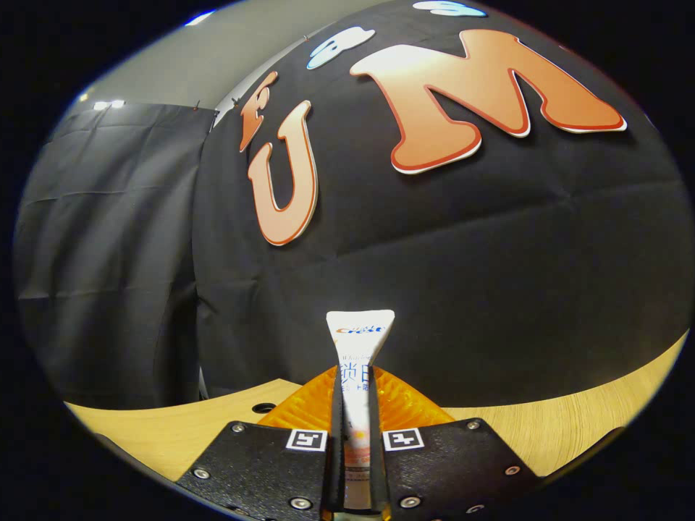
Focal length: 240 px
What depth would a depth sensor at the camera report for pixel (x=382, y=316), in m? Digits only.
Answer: 0.17
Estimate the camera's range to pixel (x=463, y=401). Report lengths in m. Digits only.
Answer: 0.23
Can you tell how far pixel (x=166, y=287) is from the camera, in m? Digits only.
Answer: 0.55
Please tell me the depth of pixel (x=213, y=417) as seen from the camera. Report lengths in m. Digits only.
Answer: 0.29
